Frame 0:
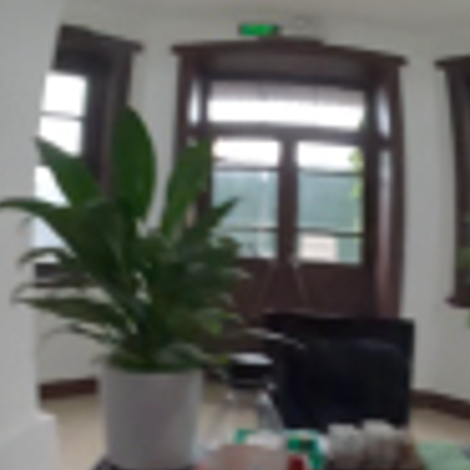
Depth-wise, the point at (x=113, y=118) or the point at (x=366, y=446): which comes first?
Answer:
Between the point at (x=113, y=118) and the point at (x=366, y=446), the lens is nearest to the point at (x=366, y=446).
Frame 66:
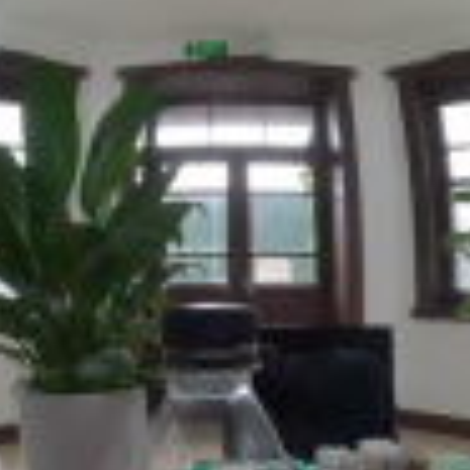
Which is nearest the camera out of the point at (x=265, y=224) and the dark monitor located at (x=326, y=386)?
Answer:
Between the point at (x=265, y=224) and the dark monitor located at (x=326, y=386), the lens is nearest to the dark monitor located at (x=326, y=386).
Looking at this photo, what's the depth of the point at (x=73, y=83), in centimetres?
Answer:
The point at (x=73, y=83) lies at roughly 357 centimetres from the camera.
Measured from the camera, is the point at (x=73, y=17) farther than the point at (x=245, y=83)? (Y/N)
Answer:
N
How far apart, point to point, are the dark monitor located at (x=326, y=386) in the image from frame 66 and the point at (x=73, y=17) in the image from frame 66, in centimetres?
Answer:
The Euclidean distance from the dark monitor located at (x=326, y=386) in the image from frame 66 to the point at (x=73, y=17) in the image from frame 66 measures 357 centimetres.
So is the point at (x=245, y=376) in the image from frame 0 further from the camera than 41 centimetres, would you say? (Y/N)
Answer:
N
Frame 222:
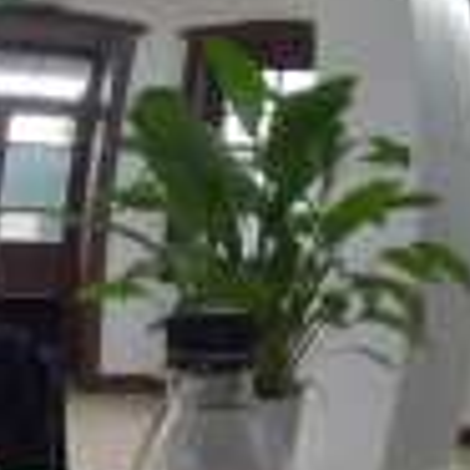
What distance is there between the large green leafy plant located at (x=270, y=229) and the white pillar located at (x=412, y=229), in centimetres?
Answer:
The large green leafy plant located at (x=270, y=229) and the white pillar located at (x=412, y=229) are 70 centimetres apart.
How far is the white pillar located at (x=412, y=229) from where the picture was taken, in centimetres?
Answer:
The camera sees the white pillar located at (x=412, y=229) at a depth of 108 centimetres.
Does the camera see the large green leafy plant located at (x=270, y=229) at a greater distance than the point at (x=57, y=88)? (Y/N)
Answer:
N
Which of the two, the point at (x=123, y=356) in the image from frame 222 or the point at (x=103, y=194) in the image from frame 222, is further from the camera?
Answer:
From the camera's viewpoint, the farther of the point at (x=123, y=356) in the image from frame 222 and the point at (x=103, y=194) in the image from frame 222 is the point at (x=123, y=356) in the image from frame 222.
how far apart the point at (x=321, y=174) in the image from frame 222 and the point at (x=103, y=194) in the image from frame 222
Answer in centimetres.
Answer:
The point at (x=321, y=174) in the image from frame 222 and the point at (x=103, y=194) in the image from frame 222 sit about 33 centimetres from each other.
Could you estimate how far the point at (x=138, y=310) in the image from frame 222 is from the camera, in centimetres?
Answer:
Measured from the camera, the point at (x=138, y=310) in the image from frame 222 is 334 centimetres away.
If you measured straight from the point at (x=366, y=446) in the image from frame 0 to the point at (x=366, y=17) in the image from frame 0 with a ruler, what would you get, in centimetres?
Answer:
A string stretched from the point at (x=366, y=446) in the image from frame 0 to the point at (x=366, y=17) in the image from frame 0 would measure 383 centimetres.
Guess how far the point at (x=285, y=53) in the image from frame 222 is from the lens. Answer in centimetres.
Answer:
As far as I can tell, the point at (x=285, y=53) in the image from frame 222 is 348 centimetres from the camera.
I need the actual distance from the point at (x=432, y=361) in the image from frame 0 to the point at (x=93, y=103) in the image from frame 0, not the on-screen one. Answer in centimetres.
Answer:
distance from the point at (x=432, y=361) in the image from frame 0 to the point at (x=93, y=103) in the image from frame 0 is roughly 370 centimetres
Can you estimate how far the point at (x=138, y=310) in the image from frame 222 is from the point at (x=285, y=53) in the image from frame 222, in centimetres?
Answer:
In the real scene, the point at (x=285, y=53) in the image from frame 222 and the point at (x=138, y=310) in the image from frame 222 are separated by 244 centimetres, point to point.
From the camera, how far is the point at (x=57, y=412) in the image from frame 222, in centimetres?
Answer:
The point at (x=57, y=412) in the image from frame 222 sits 82 centimetres from the camera.
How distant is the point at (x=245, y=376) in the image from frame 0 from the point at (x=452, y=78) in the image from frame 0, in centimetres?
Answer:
Between the point at (x=452, y=78) in the image from frame 0 and the point at (x=245, y=376) in the image from frame 0, the distance is 394 centimetres.
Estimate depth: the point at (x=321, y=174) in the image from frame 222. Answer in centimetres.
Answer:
The distance from the camera to the point at (x=321, y=174) in the image from frame 222 comes out to 53 centimetres.
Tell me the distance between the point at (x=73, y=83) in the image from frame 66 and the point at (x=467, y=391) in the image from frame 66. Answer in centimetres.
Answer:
Between the point at (x=73, y=83) in the image from frame 66 and the point at (x=467, y=391) in the image from frame 66, the distance is 408 centimetres.
